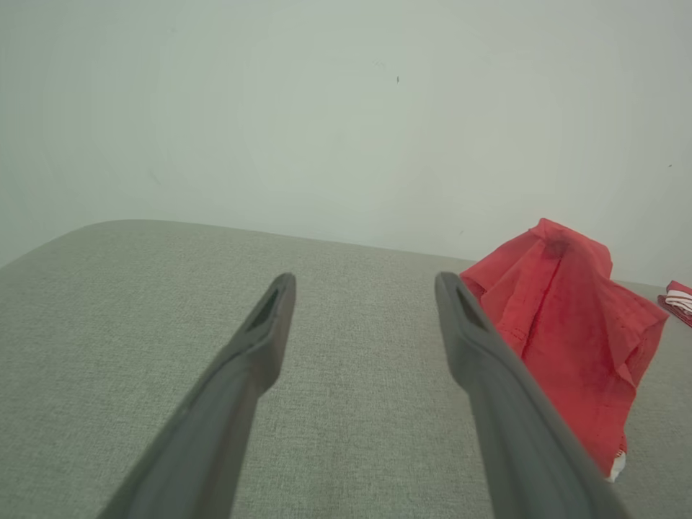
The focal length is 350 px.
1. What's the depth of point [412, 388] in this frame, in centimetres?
That's 26.6 cm.
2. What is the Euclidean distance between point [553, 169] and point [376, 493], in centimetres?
About 68.1 cm.
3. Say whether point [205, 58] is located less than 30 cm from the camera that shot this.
no
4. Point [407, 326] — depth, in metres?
0.335 m from the camera.
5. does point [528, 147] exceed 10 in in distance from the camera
yes
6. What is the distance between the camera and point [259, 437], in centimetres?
I'd estimate 21.7 cm.
